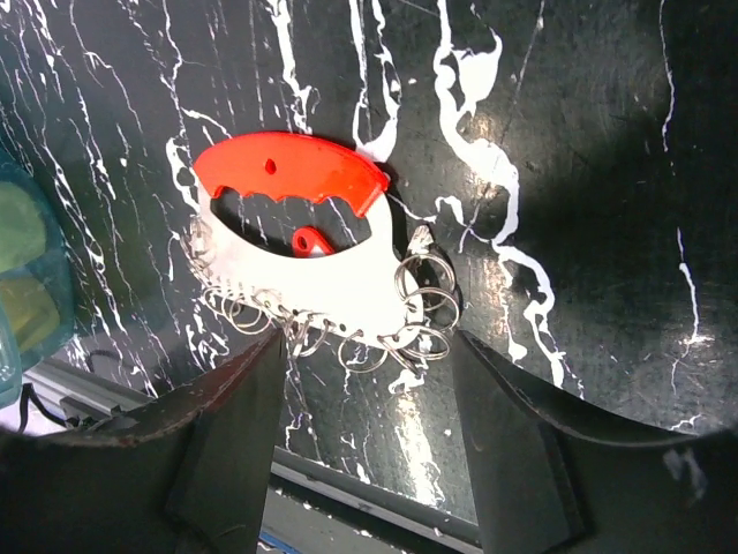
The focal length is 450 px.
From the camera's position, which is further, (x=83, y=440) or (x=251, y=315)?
(x=251, y=315)

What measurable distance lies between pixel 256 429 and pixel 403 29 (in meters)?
0.132

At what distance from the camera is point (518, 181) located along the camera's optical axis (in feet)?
0.480

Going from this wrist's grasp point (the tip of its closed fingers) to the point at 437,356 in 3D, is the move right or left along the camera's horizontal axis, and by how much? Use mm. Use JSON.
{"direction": "right", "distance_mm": 29}

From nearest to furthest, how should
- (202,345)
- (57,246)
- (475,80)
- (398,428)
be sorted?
(475,80), (398,428), (202,345), (57,246)

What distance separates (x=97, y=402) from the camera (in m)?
0.496

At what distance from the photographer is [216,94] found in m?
0.210

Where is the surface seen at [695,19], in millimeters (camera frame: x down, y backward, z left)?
(-63, -108, -78)

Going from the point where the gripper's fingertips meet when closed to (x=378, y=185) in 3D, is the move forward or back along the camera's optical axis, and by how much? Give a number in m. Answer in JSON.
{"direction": "forward", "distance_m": 0.021}

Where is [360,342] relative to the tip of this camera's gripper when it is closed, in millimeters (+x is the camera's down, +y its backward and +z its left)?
(8, -55, 4)

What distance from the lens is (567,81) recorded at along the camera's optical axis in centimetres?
12.8

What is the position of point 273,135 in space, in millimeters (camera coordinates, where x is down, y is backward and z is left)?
(-62, -192, 42)

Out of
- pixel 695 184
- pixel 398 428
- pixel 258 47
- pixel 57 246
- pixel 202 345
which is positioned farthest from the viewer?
pixel 57 246

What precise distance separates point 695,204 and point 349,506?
25.7 cm

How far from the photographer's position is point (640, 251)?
0.133 meters

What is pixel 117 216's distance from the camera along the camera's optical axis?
0.310m

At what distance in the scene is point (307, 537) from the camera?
1.057ft

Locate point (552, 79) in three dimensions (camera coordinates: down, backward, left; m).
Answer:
(-0.059, -0.130, -0.052)

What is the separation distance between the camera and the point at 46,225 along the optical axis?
0.365 meters

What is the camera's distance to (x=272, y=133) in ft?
0.633

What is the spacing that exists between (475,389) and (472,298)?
0.205 ft

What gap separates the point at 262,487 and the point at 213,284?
16.5 cm

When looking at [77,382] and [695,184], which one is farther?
[77,382]

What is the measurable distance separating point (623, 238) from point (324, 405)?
17.7 centimetres

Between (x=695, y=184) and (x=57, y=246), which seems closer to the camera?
(x=695, y=184)

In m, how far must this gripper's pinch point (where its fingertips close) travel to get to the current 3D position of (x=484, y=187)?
0.065

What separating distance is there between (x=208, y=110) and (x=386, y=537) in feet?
0.848
